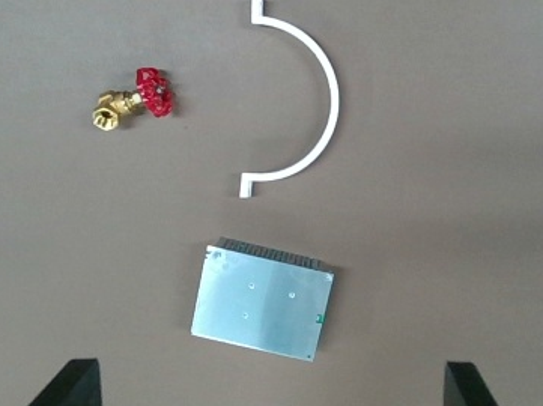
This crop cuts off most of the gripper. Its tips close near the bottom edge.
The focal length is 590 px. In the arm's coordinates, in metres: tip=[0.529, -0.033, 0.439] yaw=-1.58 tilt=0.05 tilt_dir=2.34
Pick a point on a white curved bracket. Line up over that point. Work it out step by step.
White curved bracket: pixel (248, 178)
Where the gripper would land: (315, 179)
Error right in the picture: about -0.066 m
Error up in the picture: about 0.005 m
Picture right, in the arm's axes = (cos(yaw), sin(yaw)) = (cos(-1.58), sin(-1.58)) = (-0.009, -1.000)
Picture up, in the arm's axes = (-sin(yaw), cos(yaw)) = (1.000, -0.009)
Move = error right * picture right + error up * picture up = -0.066 * (-0.009, -1.000) + 0.005 * (1.000, -0.009) = (0.006, 0.066) m
New position = tip + move = (0.529, -0.033) + (0.006, 0.066) = (0.535, 0.033) m
Distance to move = sqrt(0.006^2 + 0.066^2) = 0.066 m
Already lined up (within 0.02 m)? 0.066 >= 0.02, so no
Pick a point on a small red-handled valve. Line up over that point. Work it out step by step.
Small red-handled valve: pixel (151, 98)
Where the gripper would land: (315, 179)
Error right in the picture: about -0.155 m
Error up in the picture: about 0.087 m
Picture right, in the arm's axes = (cos(yaw), sin(yaw)) = (cos(-1.58), sin(-1.58)) = (-0.009, -1.000)
Picture up, in the arm's axes = (-sin(yaw), cos(yaw)) = (1.000, -0.009)
Move = error right * picture right + error up * picture up = -0.155 * (-0.009, -1.000) + 0.087 * (1.000, -0.009) = (0.088, 0.154) m
New position = tip + move = (0.529, -0.033) + (0.088, 0.154) = (0.617, 0.121) m
Distance to move = sqrt(0.088^2 + 0.154^2) = 0.177 m
Already lined up (within 0.02 m)? 0.177 >= 0.02, so no
